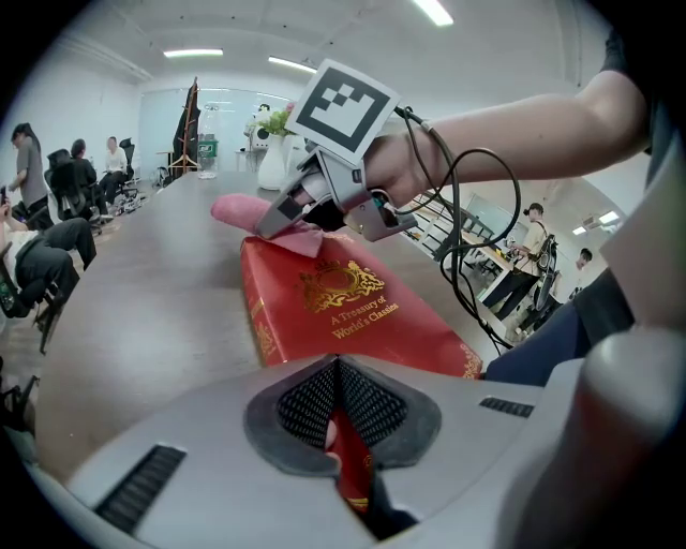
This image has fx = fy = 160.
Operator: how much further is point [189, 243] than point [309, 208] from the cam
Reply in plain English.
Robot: Just about 6.2 centimeters.
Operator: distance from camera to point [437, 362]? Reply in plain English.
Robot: I'd say 12.7 centimeters.
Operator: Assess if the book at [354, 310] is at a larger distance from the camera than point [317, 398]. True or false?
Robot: True.
